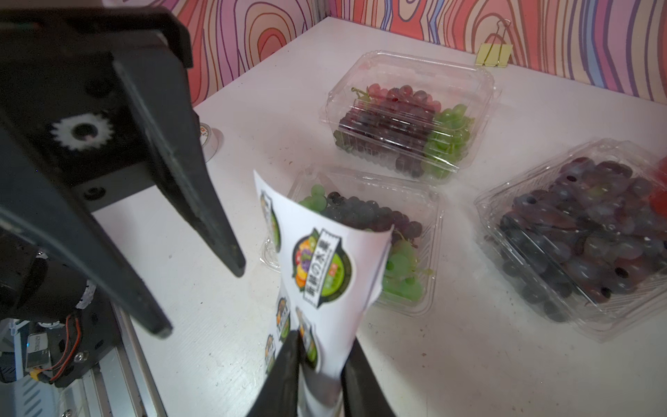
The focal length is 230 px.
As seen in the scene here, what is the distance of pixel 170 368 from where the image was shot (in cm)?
26.3

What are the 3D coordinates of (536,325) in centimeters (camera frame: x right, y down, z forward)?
(21.2, 10.8, 23.1)

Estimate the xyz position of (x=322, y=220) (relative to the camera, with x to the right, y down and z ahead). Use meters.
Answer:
(0.000, 0.004, 0.083)

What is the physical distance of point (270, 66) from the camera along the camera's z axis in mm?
577

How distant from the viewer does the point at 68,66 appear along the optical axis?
0.264 ft

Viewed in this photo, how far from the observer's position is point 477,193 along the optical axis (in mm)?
315

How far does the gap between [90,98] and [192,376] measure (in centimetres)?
27.4

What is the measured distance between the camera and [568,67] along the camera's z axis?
1.352ft

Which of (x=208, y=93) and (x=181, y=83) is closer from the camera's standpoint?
(x=181, y=83)

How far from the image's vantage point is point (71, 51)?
8.0 cm

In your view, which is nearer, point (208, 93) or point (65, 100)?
point (65, 100)

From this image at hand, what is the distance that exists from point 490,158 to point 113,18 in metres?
0.412

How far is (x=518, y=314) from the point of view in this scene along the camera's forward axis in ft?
0.778

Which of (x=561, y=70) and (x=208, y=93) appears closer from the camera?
(x=561, y=70)

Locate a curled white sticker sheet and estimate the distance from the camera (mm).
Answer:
[324, 267], 83 mm

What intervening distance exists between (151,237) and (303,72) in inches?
17.20

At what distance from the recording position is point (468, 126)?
33.0cm

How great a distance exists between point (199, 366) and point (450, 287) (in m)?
0.291
